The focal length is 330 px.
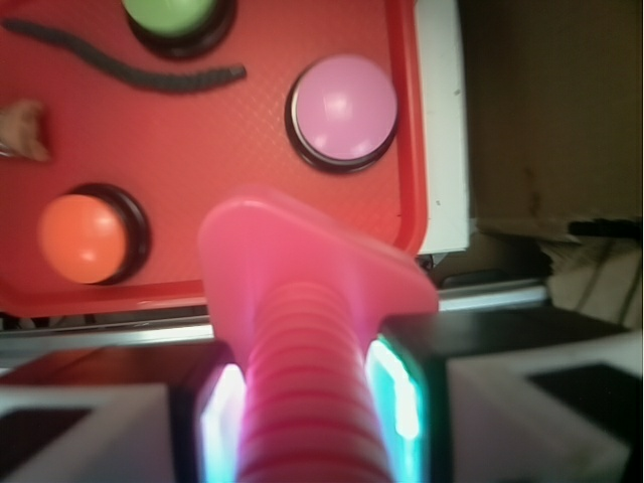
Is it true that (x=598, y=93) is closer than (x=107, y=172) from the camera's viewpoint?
Yes

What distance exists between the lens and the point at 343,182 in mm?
262

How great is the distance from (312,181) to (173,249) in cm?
12.7

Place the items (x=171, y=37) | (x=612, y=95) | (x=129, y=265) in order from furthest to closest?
(x=129, y=265)
(x=171, y=37)
(x=612, y=95)

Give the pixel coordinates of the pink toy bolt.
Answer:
(307, 332)

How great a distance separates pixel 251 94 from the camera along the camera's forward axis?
0.249m

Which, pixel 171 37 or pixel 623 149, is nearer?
pixel 623 149

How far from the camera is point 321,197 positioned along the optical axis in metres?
0.264

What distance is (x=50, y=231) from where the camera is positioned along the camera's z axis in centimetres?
23.5

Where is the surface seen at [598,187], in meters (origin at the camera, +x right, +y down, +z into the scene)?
(0.194, -0.039, 0.204)

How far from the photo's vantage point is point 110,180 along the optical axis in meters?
0.262

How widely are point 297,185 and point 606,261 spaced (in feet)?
0.894

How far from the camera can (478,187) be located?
283 millimetres

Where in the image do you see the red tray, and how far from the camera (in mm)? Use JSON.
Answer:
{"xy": [242, 122], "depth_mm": 253}

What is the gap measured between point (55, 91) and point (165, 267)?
168 millimetres

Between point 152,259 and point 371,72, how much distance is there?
0.722ft

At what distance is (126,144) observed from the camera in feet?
0.841

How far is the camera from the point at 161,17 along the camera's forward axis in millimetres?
211

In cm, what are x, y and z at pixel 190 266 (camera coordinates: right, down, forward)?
(-9.6, 1.7, 27.5)
